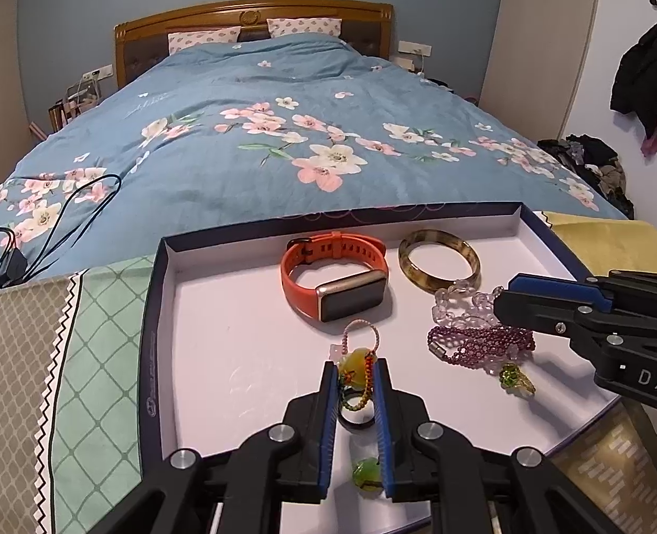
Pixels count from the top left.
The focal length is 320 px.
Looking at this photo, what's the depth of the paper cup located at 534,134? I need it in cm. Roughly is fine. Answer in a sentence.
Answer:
I can't find the paper cup in this picture.
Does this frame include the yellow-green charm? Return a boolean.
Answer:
True
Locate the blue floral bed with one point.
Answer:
271,123
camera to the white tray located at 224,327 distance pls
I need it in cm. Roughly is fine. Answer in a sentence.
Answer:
In this image, the depth of the white tray located at 224,327 is roughly 18 centimeters.
